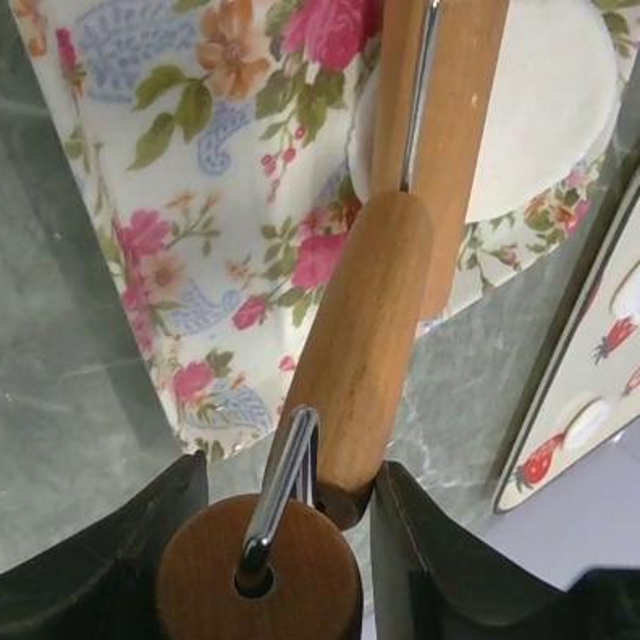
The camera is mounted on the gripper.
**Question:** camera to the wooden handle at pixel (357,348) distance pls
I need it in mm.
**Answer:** Somewhere near 152 millimetres.

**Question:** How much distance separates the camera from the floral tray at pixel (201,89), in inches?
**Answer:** Its depth is about 6.8 inches.

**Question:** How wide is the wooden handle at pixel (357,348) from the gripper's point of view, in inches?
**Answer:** I'd estimate 0.9 inches.

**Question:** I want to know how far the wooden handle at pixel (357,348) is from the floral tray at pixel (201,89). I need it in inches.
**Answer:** My estimate is 3.1 inches.

